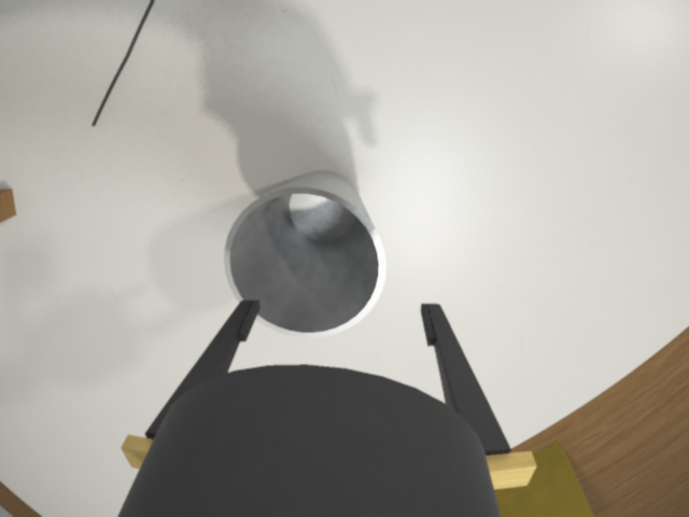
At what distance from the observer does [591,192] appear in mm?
271

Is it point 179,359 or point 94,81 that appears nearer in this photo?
point 94,81

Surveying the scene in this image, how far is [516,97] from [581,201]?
0.097 meters

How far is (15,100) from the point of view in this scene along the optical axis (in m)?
0.257

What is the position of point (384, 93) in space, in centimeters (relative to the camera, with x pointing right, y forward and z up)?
(2.6, 25.4, 11.0)

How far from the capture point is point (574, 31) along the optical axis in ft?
0.743

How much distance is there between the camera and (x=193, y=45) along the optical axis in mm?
245

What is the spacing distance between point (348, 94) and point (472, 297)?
0.591 ft

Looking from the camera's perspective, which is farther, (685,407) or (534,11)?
(685,407)

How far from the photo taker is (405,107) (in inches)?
10.13

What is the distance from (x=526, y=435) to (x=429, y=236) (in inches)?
9.99

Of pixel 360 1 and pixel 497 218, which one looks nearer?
pixel 360 1

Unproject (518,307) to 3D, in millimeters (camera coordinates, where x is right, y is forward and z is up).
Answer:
(143, 312, -40)

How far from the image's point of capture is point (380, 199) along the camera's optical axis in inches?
11.14

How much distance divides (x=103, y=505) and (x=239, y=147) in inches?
23.31

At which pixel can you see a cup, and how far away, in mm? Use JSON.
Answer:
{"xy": [307, 256], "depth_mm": 269}

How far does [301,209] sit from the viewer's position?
284mm

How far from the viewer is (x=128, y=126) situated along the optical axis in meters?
0.267
